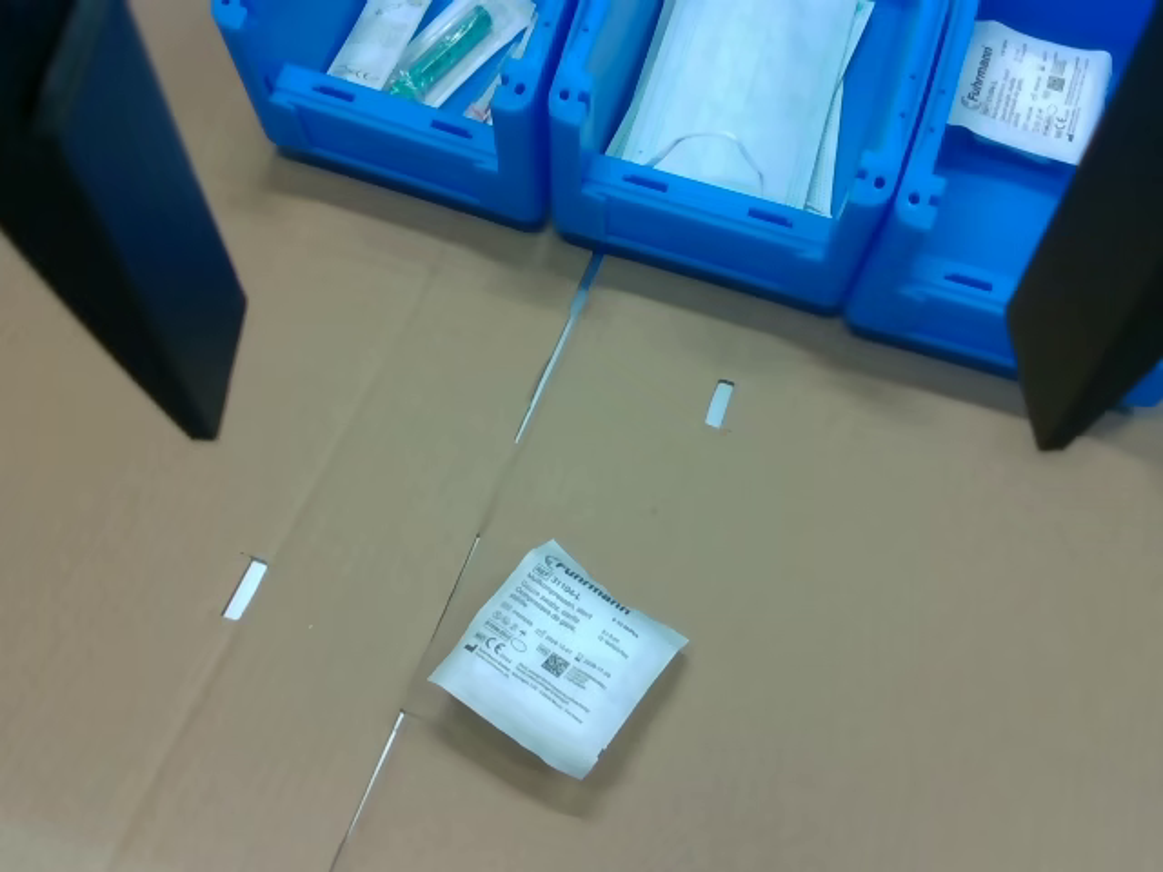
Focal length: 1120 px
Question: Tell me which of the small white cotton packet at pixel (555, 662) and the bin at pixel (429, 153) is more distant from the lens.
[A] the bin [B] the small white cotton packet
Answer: [A] the bin

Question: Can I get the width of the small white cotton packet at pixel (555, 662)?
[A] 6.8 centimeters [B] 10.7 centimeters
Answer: [A] 6.8 centimeters

